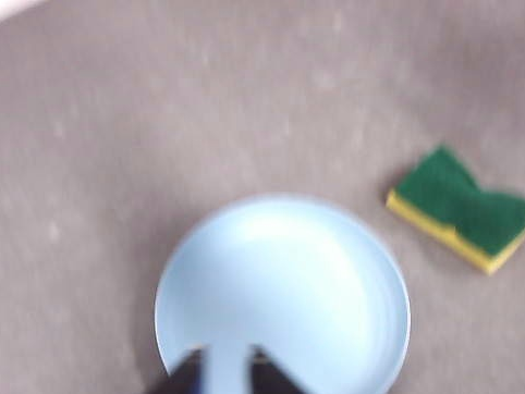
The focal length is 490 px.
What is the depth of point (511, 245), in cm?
39.7
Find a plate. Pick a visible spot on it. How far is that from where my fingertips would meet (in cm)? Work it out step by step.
Where the fingertips would meet: at (231, 380), depth ≈ 12.3 cm
Plate: at (283, 311), depth ≈ 41.4 cm
Ahead = object depth - fingertip depth = 41.4 - 12.3 = 29.1 cm
Right of the fingertips ≈ 4.6 cm
Down from the fingertips ≈ 1.2 cm
Total distance = √(ahead² + right² + down²) = √(29.1² + 4.6² + 1.2²) = 29.5 cm
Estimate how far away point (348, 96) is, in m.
0.522
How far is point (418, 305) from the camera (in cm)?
40.9
